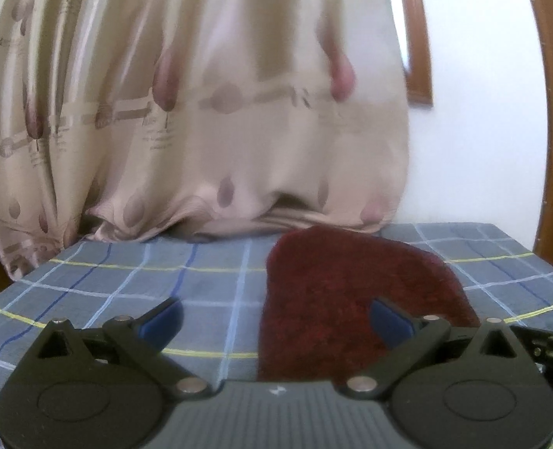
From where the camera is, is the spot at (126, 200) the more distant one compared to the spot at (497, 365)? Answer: Yes
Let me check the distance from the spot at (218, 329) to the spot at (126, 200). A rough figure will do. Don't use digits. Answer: Forty centimetres
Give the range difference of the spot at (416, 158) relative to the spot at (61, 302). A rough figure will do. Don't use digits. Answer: Twenty-nine centimetres
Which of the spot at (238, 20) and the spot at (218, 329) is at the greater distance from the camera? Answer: The spot at (238, 20)
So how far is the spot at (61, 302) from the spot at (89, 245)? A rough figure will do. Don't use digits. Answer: Twenty-six centimetres
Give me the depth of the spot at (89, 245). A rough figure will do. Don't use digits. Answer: Sixty centimetres
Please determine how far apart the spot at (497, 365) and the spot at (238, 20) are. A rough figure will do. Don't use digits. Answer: Seventy-six centimetres
